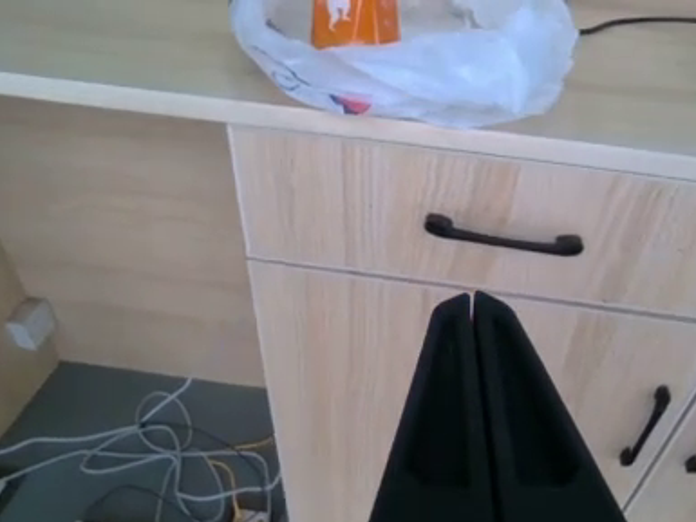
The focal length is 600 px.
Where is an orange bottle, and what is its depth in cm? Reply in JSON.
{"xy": [348, 26], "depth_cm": 42.0}
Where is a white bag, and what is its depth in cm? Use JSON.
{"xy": [472, 71], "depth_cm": 35.4}
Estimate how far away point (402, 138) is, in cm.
42.8
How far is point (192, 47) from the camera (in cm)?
49.5
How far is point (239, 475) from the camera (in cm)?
121.1
